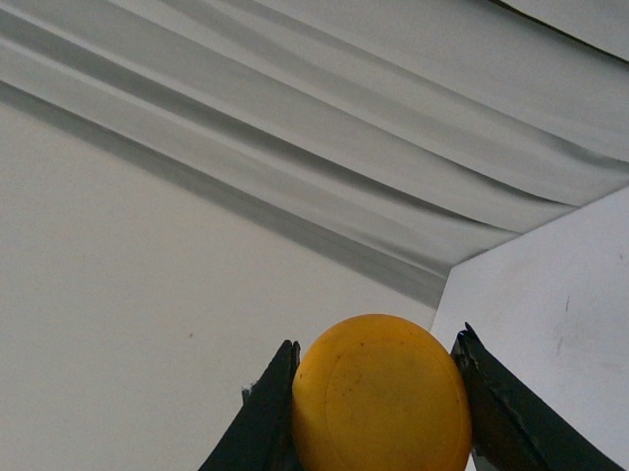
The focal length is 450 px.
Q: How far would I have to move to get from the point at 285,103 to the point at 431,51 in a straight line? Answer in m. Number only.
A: 0.217
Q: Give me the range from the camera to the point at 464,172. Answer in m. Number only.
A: 0.564
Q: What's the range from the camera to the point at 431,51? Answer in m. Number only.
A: 0.386
